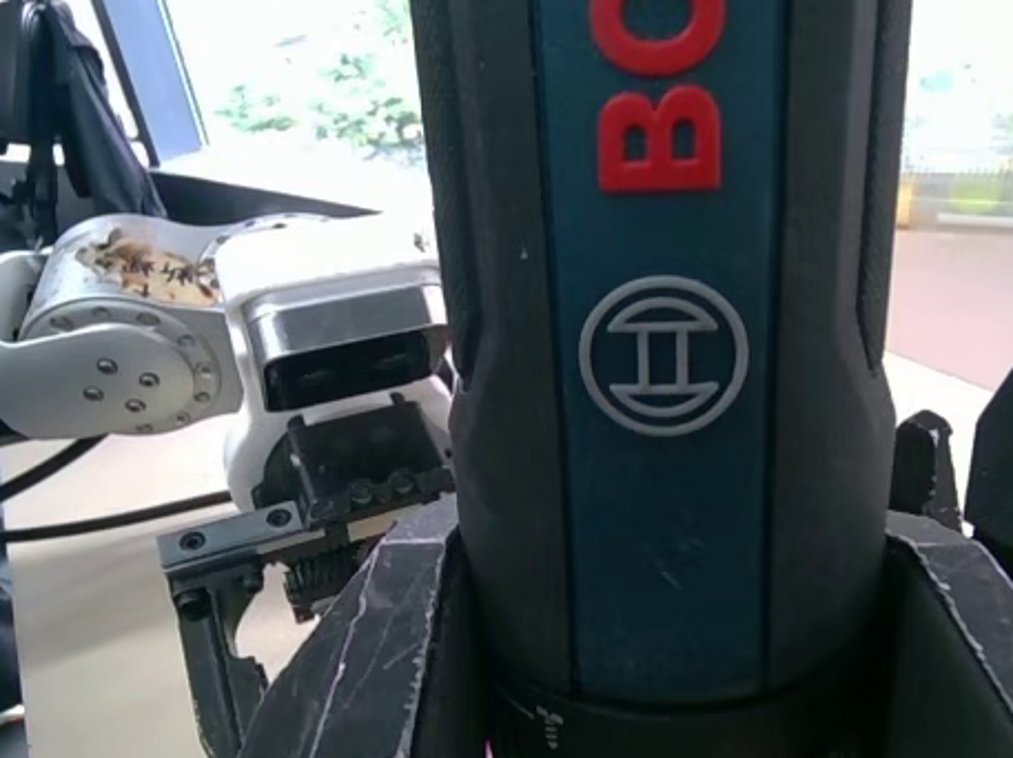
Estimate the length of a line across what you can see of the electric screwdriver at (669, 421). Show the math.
Physical size ≈ 3.5 cm
Endpoints: (453, 421), (892, 421)
Apparent size = 892 - 453 = 439 px
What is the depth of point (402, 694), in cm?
6.1
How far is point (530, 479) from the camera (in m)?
0.067
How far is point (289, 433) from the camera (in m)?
0.206
